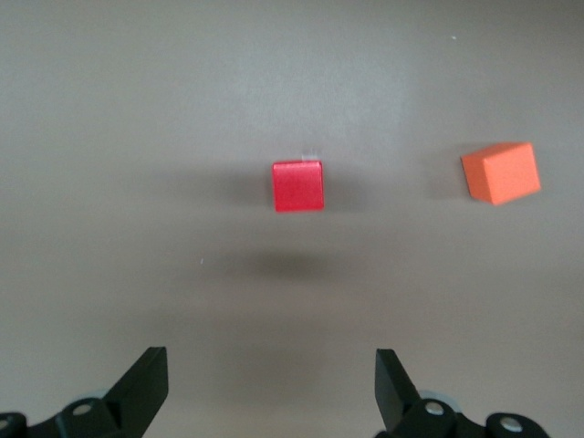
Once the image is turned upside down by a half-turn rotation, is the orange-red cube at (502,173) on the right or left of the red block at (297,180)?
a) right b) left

b) left

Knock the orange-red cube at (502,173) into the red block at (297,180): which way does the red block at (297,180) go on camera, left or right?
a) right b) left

b) left

